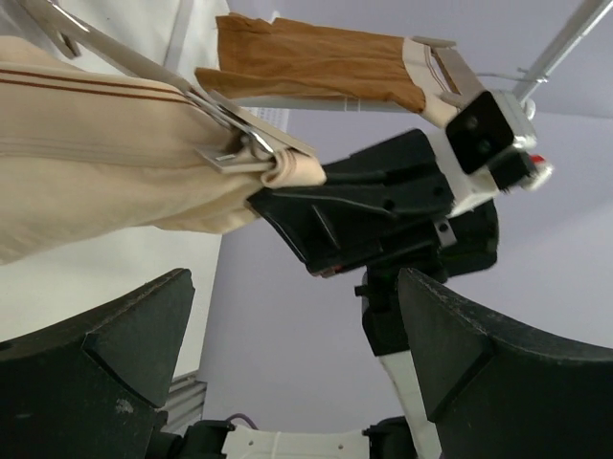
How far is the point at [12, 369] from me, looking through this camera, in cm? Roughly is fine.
~6 centimeters
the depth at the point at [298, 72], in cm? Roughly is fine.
~37 centimeters
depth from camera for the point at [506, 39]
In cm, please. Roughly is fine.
~70 centimeters
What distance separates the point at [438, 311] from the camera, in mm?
~105 millimeters
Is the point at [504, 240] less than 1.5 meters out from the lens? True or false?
true
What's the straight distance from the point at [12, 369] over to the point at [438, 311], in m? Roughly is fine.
~0.10 meters
